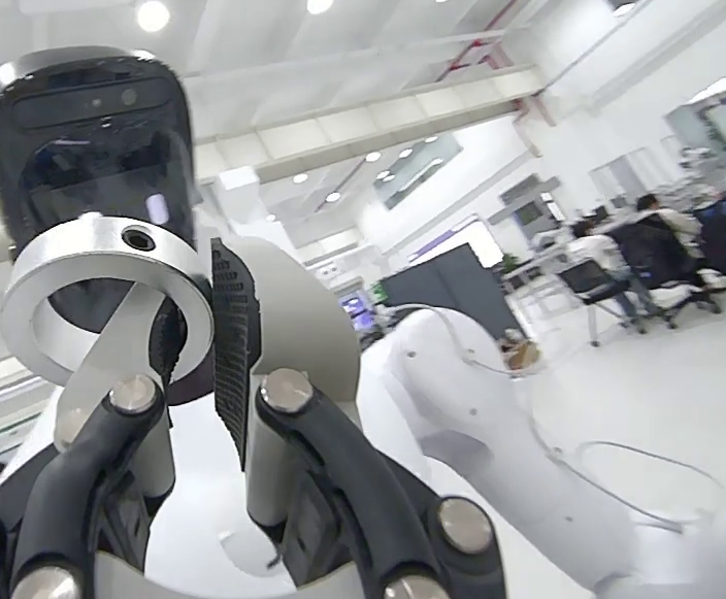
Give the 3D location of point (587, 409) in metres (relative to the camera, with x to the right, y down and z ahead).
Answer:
(1.340, 0.683, 3.419)

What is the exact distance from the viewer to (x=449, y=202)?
21.854 feet

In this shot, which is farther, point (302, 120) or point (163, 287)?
point (302, 120)

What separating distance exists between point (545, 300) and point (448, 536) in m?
5.492

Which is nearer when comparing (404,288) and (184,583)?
(184,583)

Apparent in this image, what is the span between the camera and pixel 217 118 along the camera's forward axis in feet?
16.312

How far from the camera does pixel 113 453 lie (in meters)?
0.073

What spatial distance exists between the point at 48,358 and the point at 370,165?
267.63 inches

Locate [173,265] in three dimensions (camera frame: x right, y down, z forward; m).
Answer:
(-0.044, -0.007, 0.108)

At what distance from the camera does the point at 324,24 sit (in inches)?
189.22

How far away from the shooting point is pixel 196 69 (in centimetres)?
424.7

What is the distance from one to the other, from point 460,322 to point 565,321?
16.114 ft

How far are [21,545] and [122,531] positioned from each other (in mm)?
17

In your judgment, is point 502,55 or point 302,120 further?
point 502,55

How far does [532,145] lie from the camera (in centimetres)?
662.2

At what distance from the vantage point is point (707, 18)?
4798 mm

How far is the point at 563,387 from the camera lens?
3.932 meters

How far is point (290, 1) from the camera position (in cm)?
429.8

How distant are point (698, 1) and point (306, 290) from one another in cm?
619.7

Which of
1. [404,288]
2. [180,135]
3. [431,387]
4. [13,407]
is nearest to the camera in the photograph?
[180,135]

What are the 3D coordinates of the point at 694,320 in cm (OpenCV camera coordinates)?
(221.5, 14.0, 384.5)

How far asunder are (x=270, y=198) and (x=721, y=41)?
4.695m

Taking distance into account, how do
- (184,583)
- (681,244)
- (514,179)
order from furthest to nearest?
(514,179) → (681,244) → (184,583)
